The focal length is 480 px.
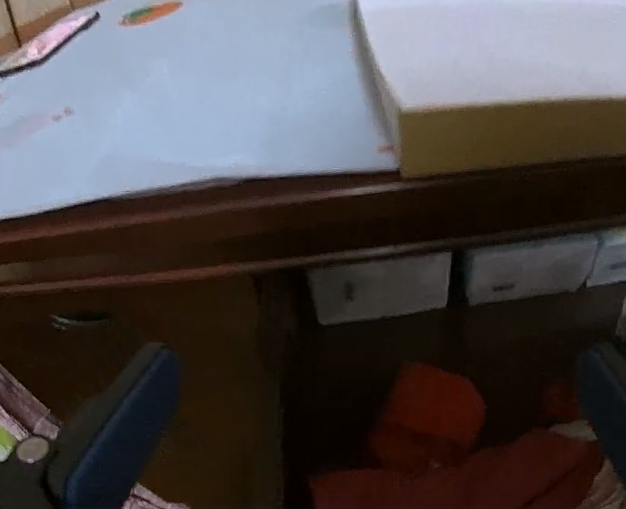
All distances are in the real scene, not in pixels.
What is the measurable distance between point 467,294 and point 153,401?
261mm

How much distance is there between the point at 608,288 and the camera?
0.996 feet

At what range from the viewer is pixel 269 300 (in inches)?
9.74

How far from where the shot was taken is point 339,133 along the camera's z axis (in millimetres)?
209

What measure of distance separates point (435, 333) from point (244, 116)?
187mm

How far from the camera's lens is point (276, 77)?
266 millimetres

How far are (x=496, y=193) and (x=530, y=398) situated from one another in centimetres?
14.8

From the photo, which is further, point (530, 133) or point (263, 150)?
point (263, 150)

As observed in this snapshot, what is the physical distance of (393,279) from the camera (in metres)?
0.302

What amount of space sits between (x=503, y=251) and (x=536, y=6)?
21.6 cm

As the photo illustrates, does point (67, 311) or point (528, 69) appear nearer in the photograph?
point (528, 69)

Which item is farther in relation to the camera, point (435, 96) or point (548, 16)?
point (548, 16)

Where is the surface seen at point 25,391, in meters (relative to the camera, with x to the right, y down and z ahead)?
(-0.319, 0.154, 0.432)

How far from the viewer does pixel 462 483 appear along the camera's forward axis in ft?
0.581

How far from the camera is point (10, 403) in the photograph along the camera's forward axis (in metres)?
0.449

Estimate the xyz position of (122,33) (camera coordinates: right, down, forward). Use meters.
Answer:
(-0.207, -0.223, 0.425)

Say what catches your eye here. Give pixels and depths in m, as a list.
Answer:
- empty gold-rimmed tray [622,138]: 0.160 m
- dark red garment [445,497]: 0.173 m

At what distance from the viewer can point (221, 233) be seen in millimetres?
204
